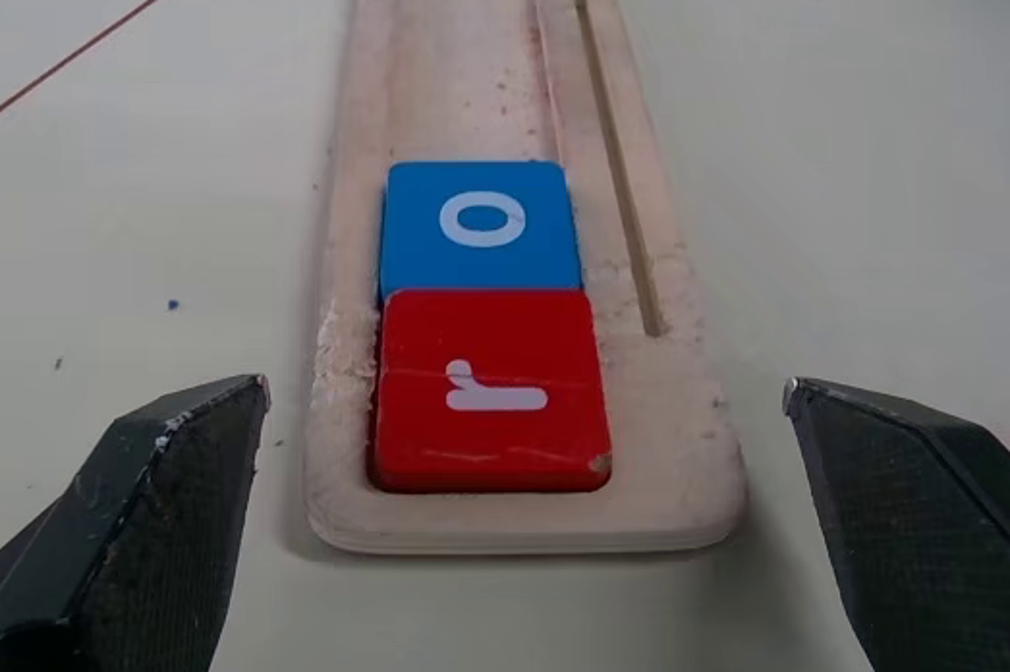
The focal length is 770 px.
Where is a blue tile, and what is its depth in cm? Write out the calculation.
Pixel: (468, 224)
Opposite edges: (384, 231), (573, 221)
Size in pixels = √((573 - 384)² + (231 - 221)²) = 189 px
Real size ≈ 3.1 cm
Distance = focal length × real size / size in pixels = 770 × 3.1 / 189 = 12.6 cm
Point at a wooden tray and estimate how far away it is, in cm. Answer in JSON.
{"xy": [489, 45], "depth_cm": 17.3}
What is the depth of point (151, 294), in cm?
12.6
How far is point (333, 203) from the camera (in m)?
0.136
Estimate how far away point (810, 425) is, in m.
0.096
